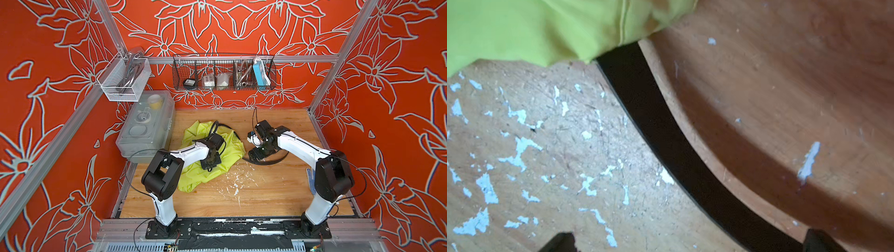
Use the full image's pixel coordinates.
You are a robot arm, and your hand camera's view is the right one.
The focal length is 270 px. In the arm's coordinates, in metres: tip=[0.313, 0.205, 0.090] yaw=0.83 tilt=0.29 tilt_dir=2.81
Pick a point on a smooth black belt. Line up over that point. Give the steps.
Smooth black belt: pixel (675, 151)
Spot straight below the gripper: (706, 156)
Gap right in the image ≈ -0.018 m
Gap up in the image ≈ 0.006 m
Image right, in the arm's axes = (cos(yaw), sin(yaw)) = (cos(0.83), sin(0.83)) = (0.675, 0.738)
Image up, in the arm's axes = (-sin(yaw), cos(yaw)) = (-0.738, 0.675)
Move = gap right × image right + gap up × image up = -0.018 × (0.675, 0.738) + 0.006 × (-0.738, 0.675) = (-0.017, -0.009) m
Goal = tip + move = (0.313, 0.205) + (-0.017, -0.009) = (0.296, 0.196) m
Distance to move = √((-0.017)² + (-0.009)²) = 0.019 m
Lined up before moving (within 0.02 m)? 0.019 < 0.02, so yes
